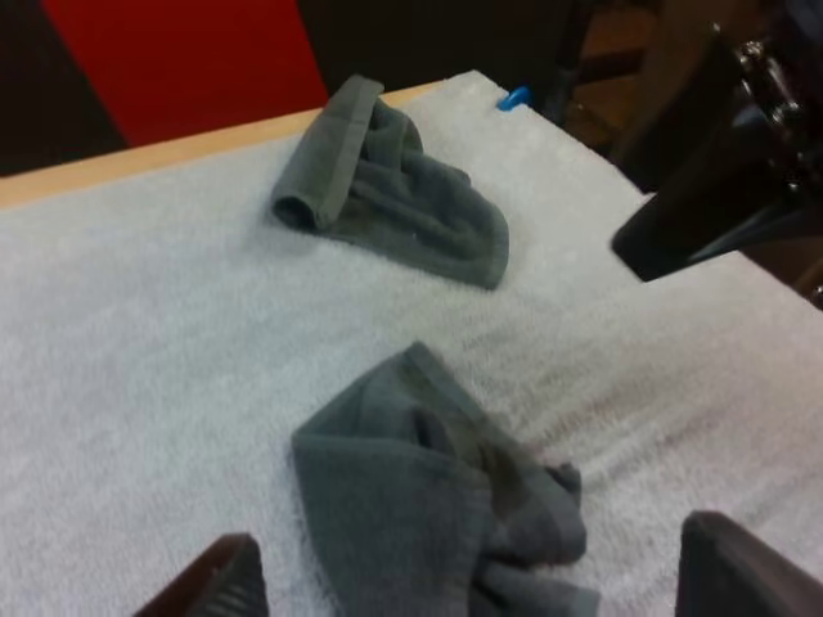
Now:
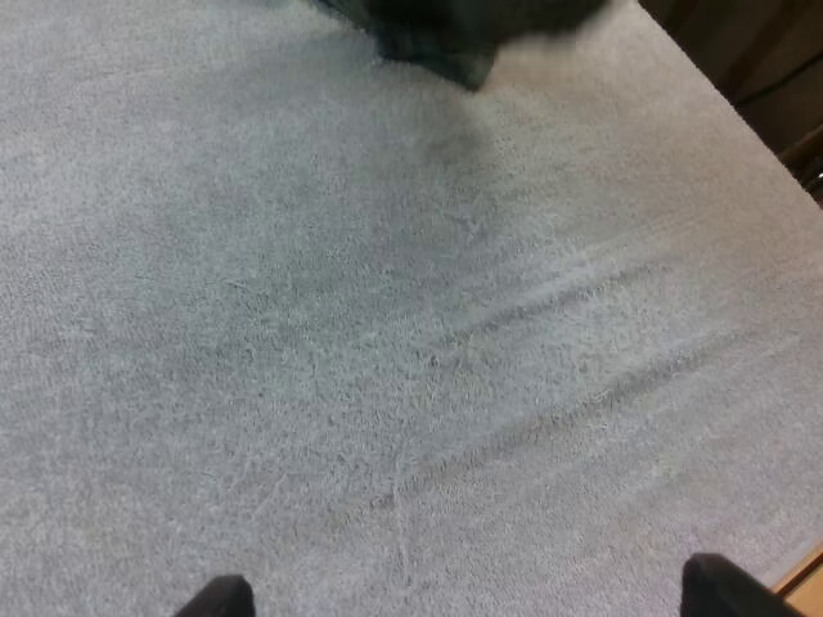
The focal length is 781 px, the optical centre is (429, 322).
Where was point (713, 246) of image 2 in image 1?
[752, 392]
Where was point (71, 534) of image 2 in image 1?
out of view
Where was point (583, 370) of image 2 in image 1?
[649, 544]
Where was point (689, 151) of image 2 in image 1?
[708, 304]
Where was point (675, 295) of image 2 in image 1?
[726, 449]
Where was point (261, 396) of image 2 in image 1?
out of view
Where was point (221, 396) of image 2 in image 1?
out of view
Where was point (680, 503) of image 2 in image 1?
out of view
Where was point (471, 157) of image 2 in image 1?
[499, 354]
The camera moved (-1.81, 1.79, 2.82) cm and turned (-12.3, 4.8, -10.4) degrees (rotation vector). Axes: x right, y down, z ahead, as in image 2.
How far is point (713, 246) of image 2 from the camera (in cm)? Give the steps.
Same point in image 1: (752, 392)
Lens distortion: small
With the camera's turn undone = (752, 392) rotated by (12.3, -4.8, 10.4) degrees = (675, 275)
Parallax in x = 675 - 713 = -38 px
Pixels from centre = 675 - 429 = 246 px
Depth = (focal length × move right - pixels from centre × move ahead) / parallax = (781 × (-1.81) - 246 × 2.82) / (-38) = (-1413.61 - 693.72) / (-38) = -2107.33 / (-38) = 55.5 cm
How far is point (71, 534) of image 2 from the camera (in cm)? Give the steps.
Same point in image 1: out of view, so can't triangulate
Depth by eye ≈ 31.9 cm
